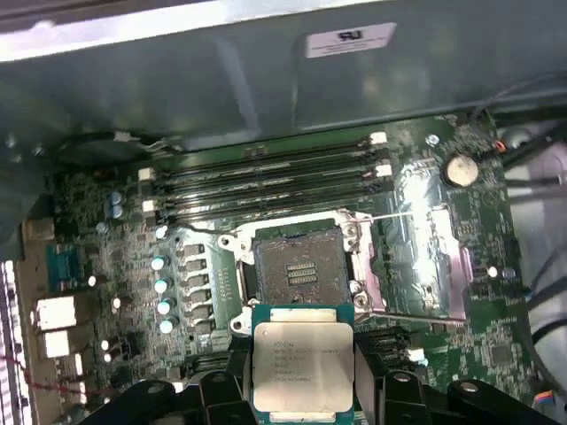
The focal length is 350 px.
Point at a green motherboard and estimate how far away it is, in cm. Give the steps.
Location: (98, 252)
Endpoints: (100, 301), (518, 255)
Size in pixels = √((518 - 100)² + (301 - 255)²) = 421 px
Real size ≈ 28.0 cm
Distance = focal length · real size / size in pixels = 350 · 28.0 / 421 = 23.3 cm
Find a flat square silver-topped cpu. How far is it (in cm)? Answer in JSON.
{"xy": [304, 363], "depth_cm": 15.3}
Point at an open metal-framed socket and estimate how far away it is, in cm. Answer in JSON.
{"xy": [300, 266], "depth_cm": 23.0}
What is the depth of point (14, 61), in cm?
9.1
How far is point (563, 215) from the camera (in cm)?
24.4
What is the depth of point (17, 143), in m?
0.17
